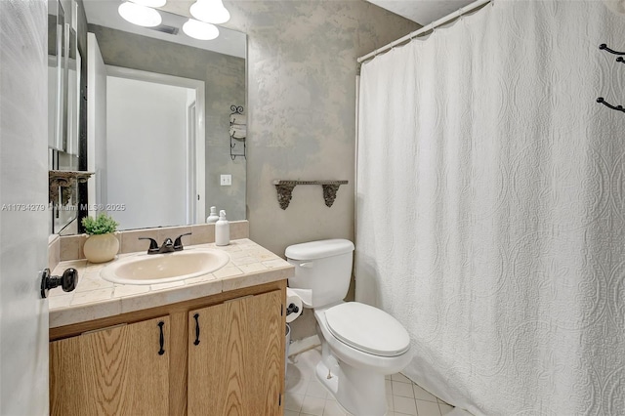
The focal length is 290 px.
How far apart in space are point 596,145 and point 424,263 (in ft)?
2.93

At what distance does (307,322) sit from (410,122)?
4.75 ft

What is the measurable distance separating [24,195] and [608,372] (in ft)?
5.77

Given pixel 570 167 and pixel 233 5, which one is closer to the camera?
pixel 570 167

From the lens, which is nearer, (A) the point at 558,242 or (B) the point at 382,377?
(A) the point at 558,242

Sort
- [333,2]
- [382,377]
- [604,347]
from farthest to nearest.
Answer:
[333,2] > [382,377] > [604,347]

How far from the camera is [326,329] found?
155 centimetres

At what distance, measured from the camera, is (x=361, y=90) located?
2010mm

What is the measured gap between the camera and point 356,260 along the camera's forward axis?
6.87 ft

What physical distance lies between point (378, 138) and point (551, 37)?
0.93 metres

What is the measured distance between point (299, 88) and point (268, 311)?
4.40 ft

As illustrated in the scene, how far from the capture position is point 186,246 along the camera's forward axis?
145cm

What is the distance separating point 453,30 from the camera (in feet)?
4.77

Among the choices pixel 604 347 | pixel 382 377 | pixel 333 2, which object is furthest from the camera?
pixel 333 2

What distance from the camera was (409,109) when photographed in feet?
5.51

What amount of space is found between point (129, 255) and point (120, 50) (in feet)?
3.06

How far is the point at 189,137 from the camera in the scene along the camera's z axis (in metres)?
1.49

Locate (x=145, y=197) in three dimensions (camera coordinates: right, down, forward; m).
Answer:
(-0.80, -0.05, 1.38)

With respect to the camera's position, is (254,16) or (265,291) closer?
(265,291)

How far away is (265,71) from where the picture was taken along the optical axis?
168cm

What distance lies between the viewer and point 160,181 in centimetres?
141

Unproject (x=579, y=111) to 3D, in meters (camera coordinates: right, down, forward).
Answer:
(0.98, -0.35, 1.06)

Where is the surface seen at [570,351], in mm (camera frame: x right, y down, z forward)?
(985, 545, 1100)
